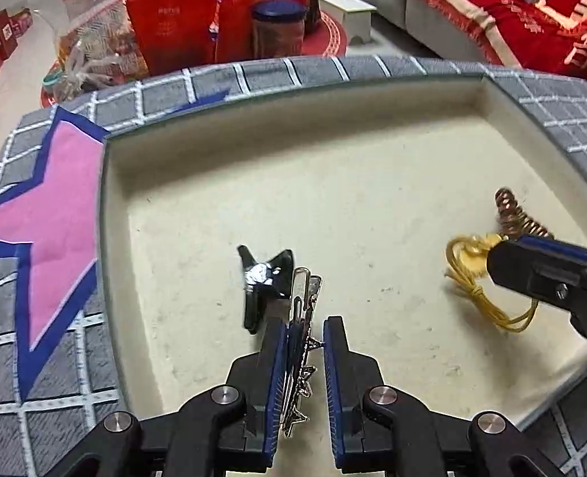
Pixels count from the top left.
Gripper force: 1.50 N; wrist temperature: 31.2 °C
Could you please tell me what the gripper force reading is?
1.50 N
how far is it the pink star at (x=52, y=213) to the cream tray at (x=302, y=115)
My estimate is 173 mm.
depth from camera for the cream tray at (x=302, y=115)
Its depth is about 210 mm.
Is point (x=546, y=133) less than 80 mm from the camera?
No.
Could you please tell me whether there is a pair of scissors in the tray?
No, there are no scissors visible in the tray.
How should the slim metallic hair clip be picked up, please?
Pinch it gently across its narrow sides.
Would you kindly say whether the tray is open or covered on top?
Open on top.
